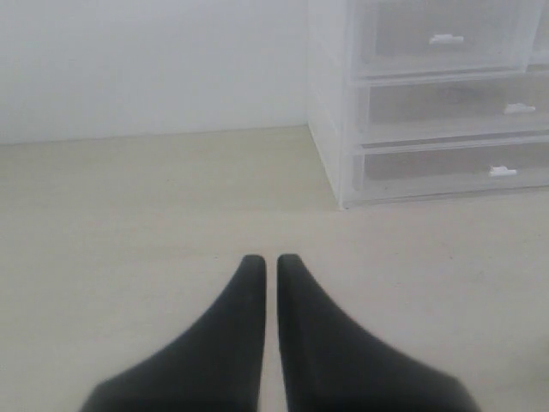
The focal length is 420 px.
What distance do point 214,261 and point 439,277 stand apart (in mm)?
210

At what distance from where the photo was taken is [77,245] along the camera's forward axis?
0.447m

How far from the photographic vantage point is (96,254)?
0.434m

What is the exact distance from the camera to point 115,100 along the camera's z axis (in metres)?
0.649

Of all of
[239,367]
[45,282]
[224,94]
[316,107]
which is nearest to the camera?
[239,367]

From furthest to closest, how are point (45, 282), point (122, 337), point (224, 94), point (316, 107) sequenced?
point (224, 94) → point (316, 107) → point (45, 282) → point (122, 337)

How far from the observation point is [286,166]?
1.890ft

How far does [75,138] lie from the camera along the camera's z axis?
678mm

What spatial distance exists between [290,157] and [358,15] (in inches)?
9.69

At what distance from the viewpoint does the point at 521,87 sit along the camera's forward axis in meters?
0.429

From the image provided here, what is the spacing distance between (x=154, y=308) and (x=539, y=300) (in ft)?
1.066

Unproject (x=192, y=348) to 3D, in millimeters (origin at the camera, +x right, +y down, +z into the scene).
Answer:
(-13, 26, 68)

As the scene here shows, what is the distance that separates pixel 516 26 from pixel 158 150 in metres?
0.476

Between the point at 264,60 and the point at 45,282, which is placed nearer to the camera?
the point at 45,282

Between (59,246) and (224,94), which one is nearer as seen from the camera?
(59,246)

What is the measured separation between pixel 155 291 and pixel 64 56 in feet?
1.342

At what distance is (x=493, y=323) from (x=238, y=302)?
32.1 cm

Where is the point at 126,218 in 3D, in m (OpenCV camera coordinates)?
(-0.168, 0.036, 0.486)

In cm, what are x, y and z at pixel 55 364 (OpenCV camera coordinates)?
(-16.5, 13.4, 32.4)

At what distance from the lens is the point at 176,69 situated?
0.628m

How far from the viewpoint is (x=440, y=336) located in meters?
0.329

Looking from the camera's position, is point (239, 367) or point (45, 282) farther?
point (45, 282)

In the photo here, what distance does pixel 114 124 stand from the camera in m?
0.669
